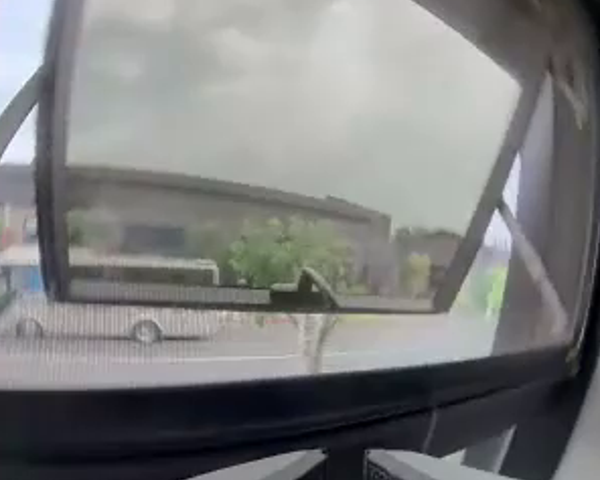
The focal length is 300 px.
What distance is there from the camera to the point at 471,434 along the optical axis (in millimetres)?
266

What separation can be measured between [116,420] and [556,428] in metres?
0.69

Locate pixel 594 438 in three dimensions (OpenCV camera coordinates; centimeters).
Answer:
(52.4, 33.2, 31.6)

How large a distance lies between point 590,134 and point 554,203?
150 millimetres

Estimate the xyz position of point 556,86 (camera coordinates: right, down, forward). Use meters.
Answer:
(0.506, -0.351, 0.493)

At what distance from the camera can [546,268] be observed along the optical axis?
0.48 meters

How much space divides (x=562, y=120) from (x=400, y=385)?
0.64 metres

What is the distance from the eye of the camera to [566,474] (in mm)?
340

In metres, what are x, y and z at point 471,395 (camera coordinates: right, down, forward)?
(0.177, 0.158, 0.257)

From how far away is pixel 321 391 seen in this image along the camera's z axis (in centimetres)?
18.6

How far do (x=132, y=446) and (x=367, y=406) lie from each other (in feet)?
0.53

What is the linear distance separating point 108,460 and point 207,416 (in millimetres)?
66

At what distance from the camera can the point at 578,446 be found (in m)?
0.34

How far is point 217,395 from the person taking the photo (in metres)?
0.16

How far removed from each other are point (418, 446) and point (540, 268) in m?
0.47

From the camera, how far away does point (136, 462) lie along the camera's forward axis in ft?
0.46

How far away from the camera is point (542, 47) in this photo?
0.52 m

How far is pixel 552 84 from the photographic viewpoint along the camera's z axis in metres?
0.50
